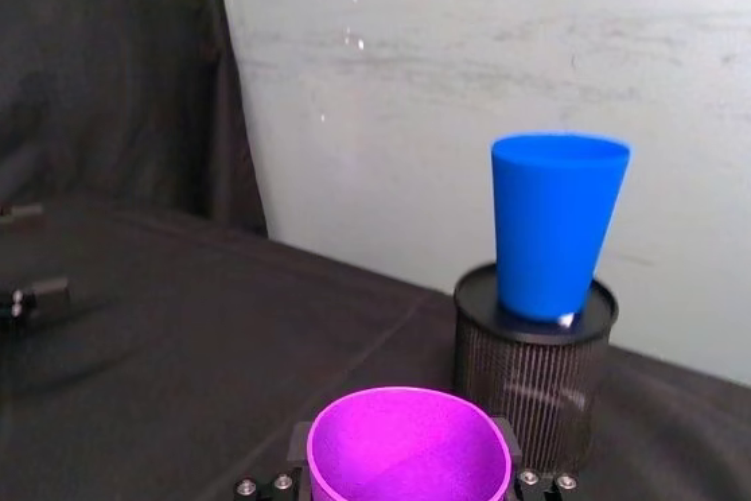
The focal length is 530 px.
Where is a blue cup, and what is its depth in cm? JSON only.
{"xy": [556, 182], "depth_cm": 22.7}
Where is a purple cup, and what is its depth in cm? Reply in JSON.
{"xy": [409, 462], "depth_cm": 16.5}
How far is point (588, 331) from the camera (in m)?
0.253
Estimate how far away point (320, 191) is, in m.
0.937
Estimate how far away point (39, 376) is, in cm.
39.3
